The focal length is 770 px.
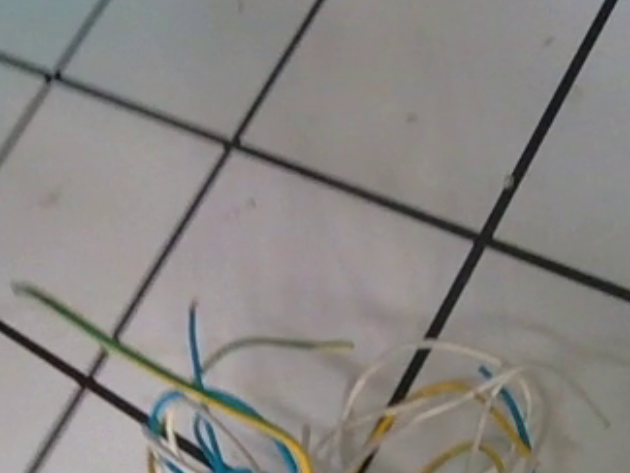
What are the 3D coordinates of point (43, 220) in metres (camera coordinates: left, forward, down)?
(0.107, 0.296, -0.006)

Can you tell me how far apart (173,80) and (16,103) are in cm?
7.7

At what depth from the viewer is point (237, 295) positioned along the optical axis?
256 millimetres

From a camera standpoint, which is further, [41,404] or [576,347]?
[41,404]

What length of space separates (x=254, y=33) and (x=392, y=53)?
0.190 feet

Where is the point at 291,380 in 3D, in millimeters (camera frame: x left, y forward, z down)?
(7, 238, 45)

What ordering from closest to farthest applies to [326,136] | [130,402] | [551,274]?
[551,274], [130,402], [326,136]

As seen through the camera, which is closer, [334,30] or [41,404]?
[41,404]

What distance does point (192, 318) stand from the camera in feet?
0.845

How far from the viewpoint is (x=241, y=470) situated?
229 millimetres

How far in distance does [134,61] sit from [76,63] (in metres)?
0.030

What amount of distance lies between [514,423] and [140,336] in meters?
0.127

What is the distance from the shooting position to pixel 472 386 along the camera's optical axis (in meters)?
0.221

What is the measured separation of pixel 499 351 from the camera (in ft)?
0.732

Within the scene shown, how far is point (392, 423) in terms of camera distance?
0.223 m

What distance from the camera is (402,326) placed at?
23.5 cm

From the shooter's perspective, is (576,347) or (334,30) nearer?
(576,347)

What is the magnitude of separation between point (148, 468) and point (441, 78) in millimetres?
162

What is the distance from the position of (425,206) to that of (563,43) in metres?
0.071

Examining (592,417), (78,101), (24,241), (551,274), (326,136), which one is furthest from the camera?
(78,101)

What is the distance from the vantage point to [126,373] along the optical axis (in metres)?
0.257

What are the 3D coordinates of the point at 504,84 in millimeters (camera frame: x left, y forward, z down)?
(-62, 260, -50)

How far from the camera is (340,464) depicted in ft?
0.730
